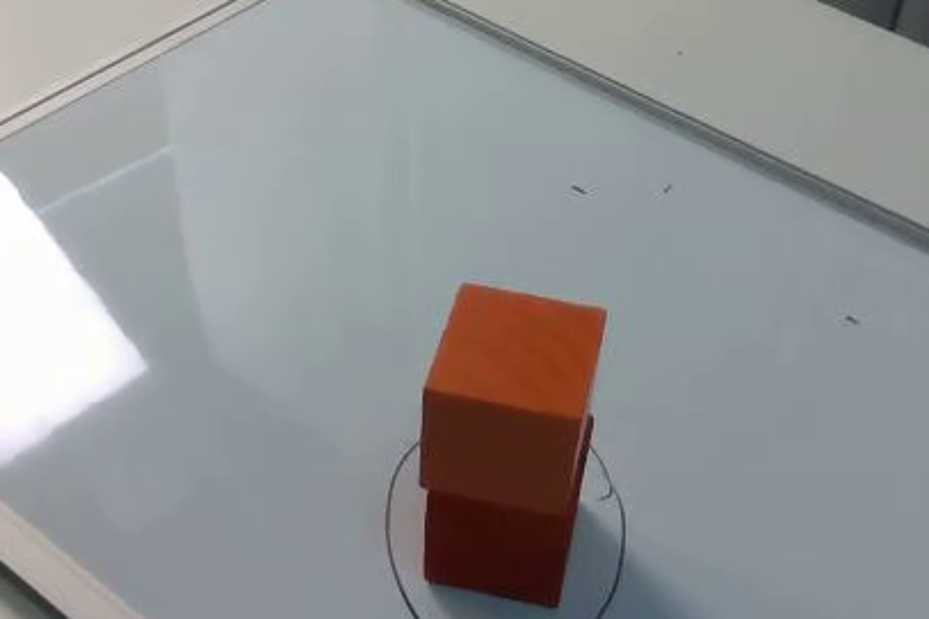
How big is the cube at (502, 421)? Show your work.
Real span ≈ 6.7 cm
Edge pixels: (487, 501), (526, 295)
Span in pixels = √((526 − 487)² + (501 − 295)²) = 210 px
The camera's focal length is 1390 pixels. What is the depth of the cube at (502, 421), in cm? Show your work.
Depth = focal length × real span ÷ span in pixels = 1390 × 6.7 ÷ 210 = 44.3 cm
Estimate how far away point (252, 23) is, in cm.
74.5
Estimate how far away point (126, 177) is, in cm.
64.9
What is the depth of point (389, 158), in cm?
66.5
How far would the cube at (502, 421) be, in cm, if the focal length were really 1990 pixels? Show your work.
Depth = focal length × real span ÷ span in pixels = 1990 × 6.7 ÷ 210 = 63.5 cm
